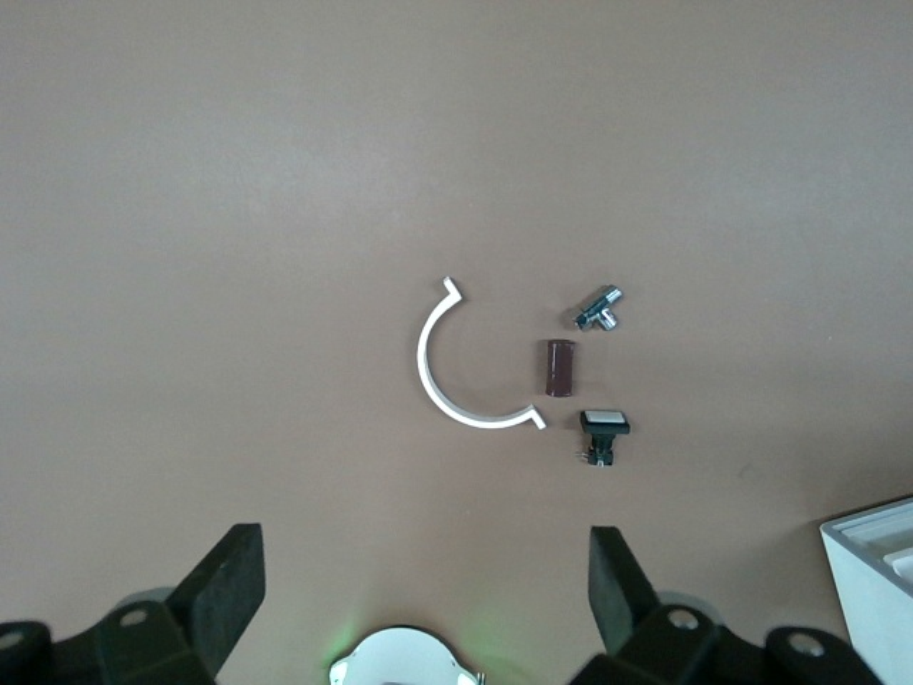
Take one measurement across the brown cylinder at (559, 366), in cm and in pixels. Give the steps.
Physical size: about 6.2 cm
Edges: (558, 396), (561, 340)
Size in pixels = sqrt((561 - 558)^2 + (396 - 340)^2) = 56 px
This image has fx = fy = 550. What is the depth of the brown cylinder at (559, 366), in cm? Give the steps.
Depth = focal length * physical size / size in pixels = 550 * 6.2 / 56 = 60.9 cm
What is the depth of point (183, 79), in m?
0.60
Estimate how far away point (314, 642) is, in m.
0.71
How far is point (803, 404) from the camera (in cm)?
63.0
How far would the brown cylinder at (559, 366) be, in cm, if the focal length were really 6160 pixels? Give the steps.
Depth = focal length * physical size / size in pixels = 6160 * 6.2 / 56 = 682.0 cm
